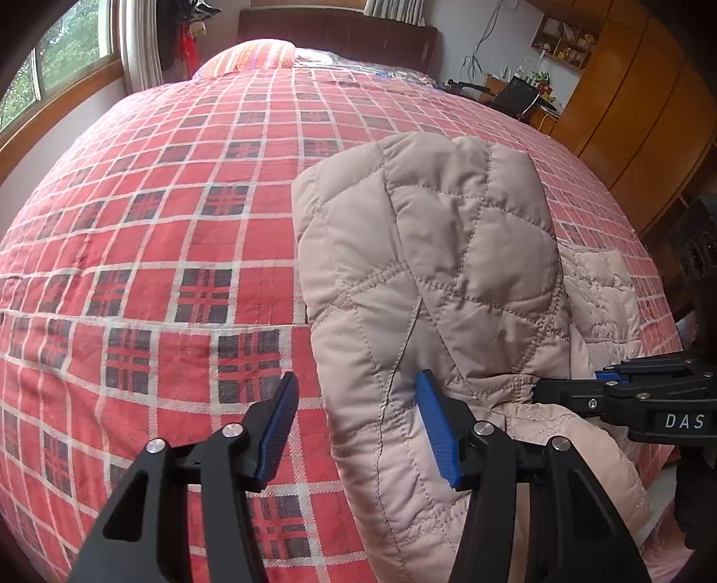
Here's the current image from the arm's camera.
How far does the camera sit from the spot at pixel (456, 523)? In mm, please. 88
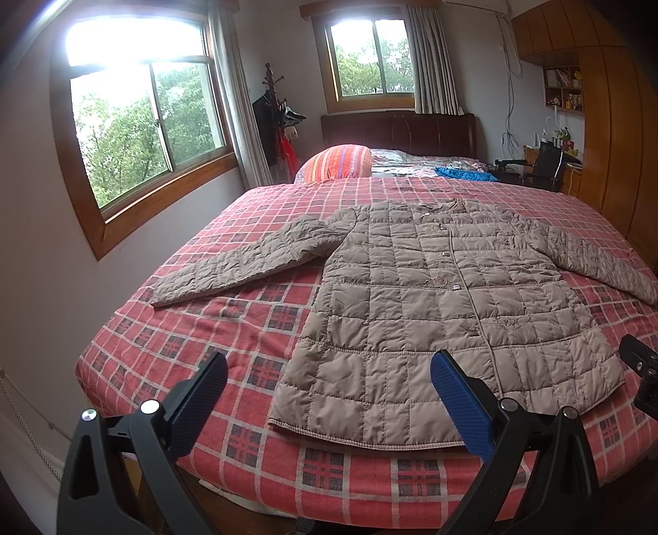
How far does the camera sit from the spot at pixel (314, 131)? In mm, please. 2671
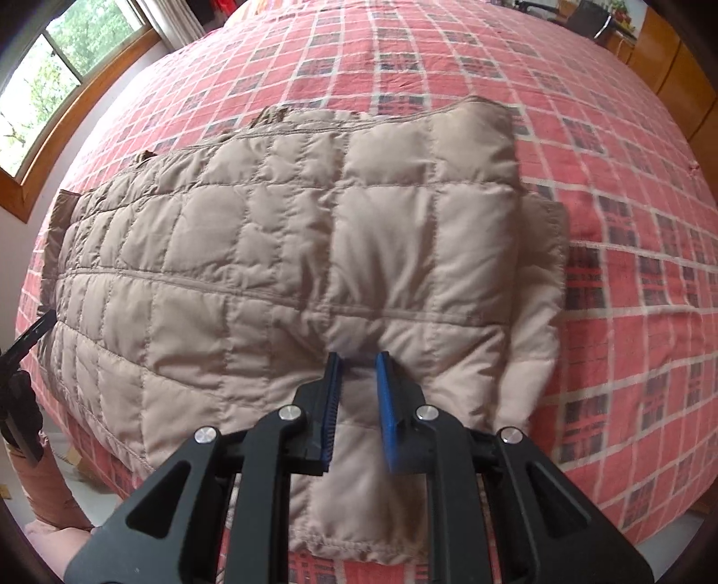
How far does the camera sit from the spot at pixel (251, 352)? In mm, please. 129
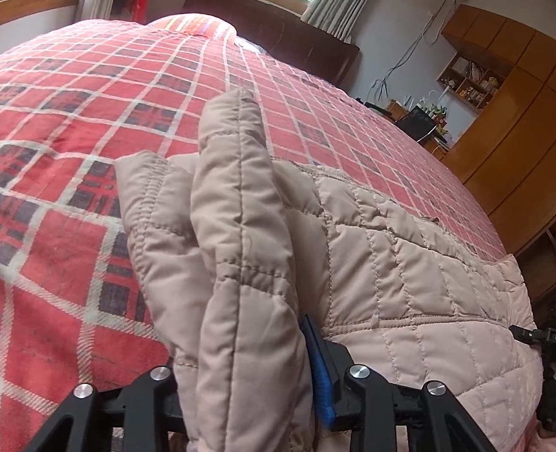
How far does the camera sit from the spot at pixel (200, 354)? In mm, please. 69
